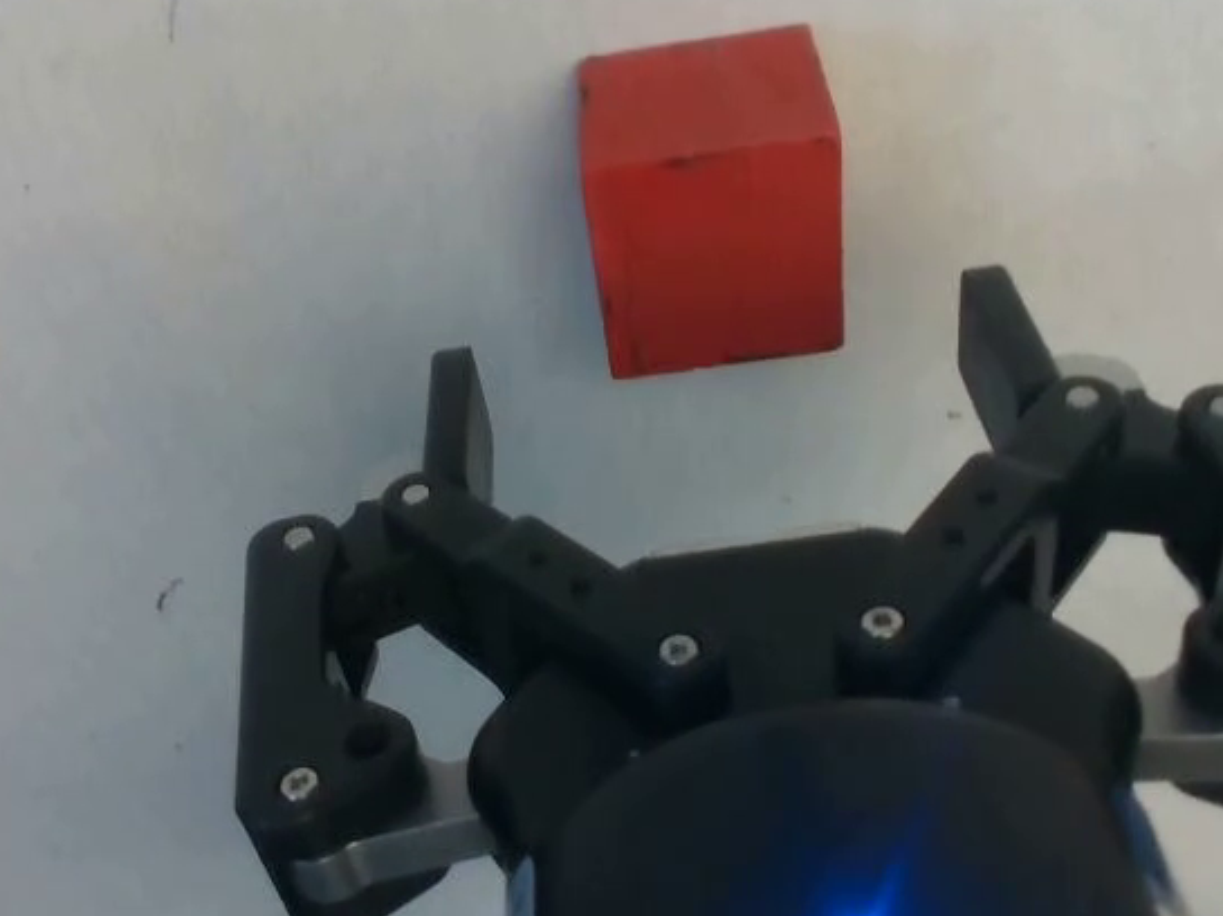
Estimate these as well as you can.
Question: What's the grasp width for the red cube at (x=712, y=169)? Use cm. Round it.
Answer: That'd be about 5 cm.

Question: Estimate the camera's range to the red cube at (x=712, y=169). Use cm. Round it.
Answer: Depth: 26 cm.

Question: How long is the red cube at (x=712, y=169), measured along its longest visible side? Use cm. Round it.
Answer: Around 7 cm, longest side.

